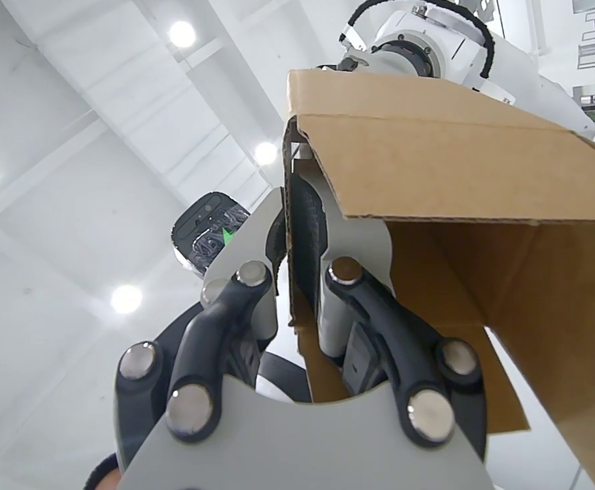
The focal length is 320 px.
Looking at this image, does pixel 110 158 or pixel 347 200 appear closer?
pixel 347 200

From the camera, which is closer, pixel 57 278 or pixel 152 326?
pixel 57 278

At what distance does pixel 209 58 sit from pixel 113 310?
303.2cm

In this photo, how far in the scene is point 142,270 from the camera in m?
3.812

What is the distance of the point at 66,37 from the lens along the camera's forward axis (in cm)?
271.5

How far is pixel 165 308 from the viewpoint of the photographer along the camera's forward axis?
4.024 metres

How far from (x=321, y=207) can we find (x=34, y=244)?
159.83 inches

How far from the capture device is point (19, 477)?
140.36 inches

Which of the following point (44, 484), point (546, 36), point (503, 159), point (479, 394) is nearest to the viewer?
point (479, 394)

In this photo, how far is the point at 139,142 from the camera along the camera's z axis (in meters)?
3.121

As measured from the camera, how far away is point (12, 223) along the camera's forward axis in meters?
3.085

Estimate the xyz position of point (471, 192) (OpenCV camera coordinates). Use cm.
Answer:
(4.8, -1.4, 8.4)

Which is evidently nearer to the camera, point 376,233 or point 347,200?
point 347,200

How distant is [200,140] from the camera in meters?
3.398

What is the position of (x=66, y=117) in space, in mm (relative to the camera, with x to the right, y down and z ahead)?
(-2371, -1275, 3157)

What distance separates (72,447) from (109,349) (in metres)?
1.135

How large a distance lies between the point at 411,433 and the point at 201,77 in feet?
13.215

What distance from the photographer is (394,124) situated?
0.109 meters

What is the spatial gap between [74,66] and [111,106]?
46.2 cm

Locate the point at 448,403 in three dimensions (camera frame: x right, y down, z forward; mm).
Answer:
(31, 33, 67)

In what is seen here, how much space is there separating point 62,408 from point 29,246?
5.891 feet

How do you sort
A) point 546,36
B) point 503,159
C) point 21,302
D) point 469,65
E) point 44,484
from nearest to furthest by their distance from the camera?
point 503,159 < point 469,65 < point 21,302 < point 44,484 < point 546,36

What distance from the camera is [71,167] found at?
3247 mm
